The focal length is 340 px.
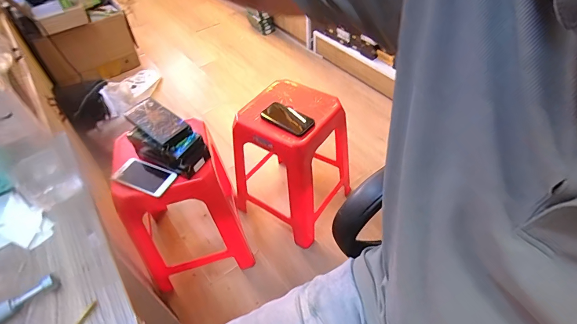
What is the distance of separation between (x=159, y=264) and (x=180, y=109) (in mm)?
1045

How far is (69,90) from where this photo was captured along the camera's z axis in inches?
54.67

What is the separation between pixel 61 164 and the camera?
443mm

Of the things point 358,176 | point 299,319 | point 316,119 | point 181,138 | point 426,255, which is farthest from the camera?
point 358,176

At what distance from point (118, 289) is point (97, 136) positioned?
3.952 feet

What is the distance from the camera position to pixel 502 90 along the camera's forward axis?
20.2 cm

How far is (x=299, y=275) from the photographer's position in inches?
43.39

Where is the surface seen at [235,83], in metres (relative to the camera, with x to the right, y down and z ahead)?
(-0.308, -0.456, 1.964)

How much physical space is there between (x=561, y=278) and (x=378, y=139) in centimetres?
126.7

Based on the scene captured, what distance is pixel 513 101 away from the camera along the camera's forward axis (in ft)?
0.65

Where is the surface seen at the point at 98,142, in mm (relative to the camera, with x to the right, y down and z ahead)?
(-761, -79, 1358)

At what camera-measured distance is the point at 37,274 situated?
1.156 feet

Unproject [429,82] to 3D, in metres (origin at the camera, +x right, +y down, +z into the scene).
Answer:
(0.103, -0.058, 0.246)

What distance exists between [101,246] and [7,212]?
0.13 meters

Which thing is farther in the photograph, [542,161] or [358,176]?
[358,176]

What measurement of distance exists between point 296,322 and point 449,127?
13.73 inches

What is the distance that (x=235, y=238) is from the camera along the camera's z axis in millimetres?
1054

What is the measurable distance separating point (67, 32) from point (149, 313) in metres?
1.45

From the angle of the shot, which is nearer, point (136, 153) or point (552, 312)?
point (552, 312)

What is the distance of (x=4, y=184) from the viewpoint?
0.42 m

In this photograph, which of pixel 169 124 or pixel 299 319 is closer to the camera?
pixel 299 319

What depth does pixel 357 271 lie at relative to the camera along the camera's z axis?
523 millimetres

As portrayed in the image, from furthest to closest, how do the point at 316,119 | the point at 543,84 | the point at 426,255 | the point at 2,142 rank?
the point at 316,119
the point at 2,142
the point at 426,255
the point at 543,84
